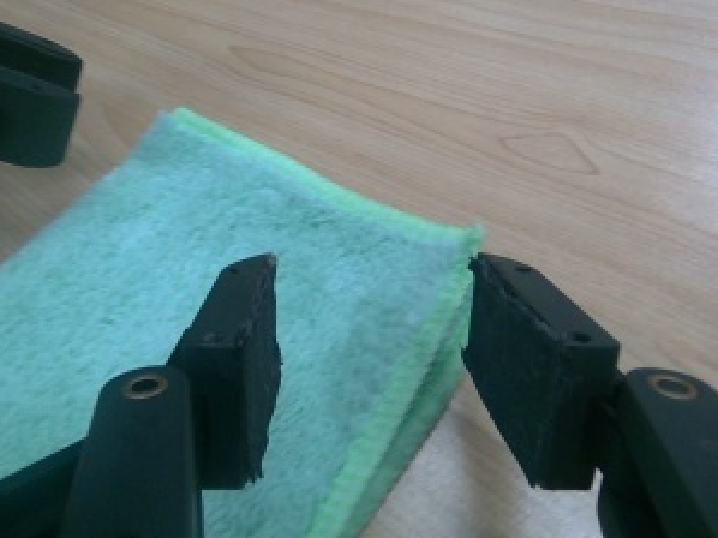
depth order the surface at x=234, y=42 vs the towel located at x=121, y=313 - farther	The surface at x=234, y=42
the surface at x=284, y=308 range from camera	12.8 cm
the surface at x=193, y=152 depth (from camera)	17.5 cm
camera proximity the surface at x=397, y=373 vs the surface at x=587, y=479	The surface at x=587, y=479
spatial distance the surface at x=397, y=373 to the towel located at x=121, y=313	7.4 cm
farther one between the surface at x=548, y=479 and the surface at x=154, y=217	The surface at x=154, y=217
